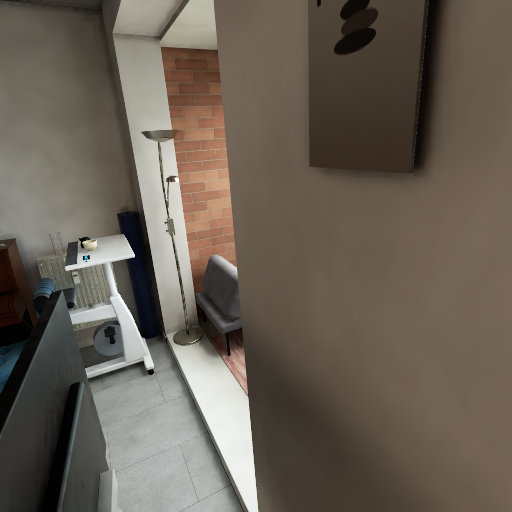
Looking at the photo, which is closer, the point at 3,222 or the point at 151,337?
the point at 3,222

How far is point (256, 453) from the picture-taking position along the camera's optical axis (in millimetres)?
1160

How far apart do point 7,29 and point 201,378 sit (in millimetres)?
2635

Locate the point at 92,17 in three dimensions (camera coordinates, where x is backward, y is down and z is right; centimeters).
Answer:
(-231.8, -167.7, -114.9)

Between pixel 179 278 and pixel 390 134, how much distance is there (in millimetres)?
2358

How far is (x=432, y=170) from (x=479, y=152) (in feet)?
0.165

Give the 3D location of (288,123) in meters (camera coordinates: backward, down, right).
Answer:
(-0.580, -0.233, 0.057)

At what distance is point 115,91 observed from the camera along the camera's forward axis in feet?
8.200

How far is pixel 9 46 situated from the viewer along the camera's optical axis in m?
2.165

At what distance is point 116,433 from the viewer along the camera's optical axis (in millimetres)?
2001

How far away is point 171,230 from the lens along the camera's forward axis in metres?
2.490

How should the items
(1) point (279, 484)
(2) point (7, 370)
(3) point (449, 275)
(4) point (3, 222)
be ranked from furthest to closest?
(4) point (3, 222) → (2) point (7, 370) → (1) point (279, 484) → (3) point (449, 275)

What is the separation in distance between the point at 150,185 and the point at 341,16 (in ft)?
7.481

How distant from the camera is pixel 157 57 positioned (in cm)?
227.7

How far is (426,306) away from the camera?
1.312ft

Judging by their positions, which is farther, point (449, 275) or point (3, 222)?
point (3, 222)

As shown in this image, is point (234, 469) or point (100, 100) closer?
point (234, 469)

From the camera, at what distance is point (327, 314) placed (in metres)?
0.592

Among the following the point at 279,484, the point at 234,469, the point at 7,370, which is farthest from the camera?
the point at 7,370

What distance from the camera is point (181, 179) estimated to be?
106.20 inches

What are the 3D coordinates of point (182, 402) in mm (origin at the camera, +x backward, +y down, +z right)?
(-2208, 981, -492)

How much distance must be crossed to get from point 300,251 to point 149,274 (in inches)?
96.15

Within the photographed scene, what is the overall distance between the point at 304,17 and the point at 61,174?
253.5cm
